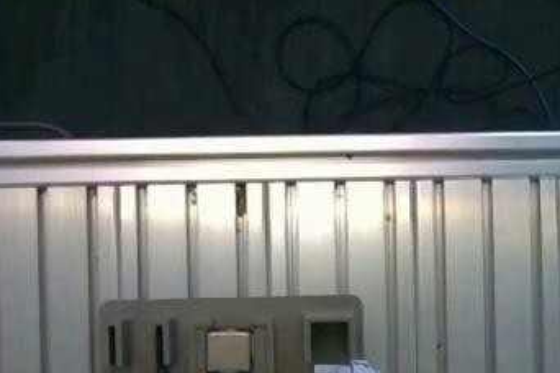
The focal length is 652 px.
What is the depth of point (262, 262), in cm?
52.4
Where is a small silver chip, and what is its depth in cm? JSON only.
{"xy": [229, 355], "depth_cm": 50.2}
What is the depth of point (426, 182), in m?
0.53
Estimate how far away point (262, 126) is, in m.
1.37
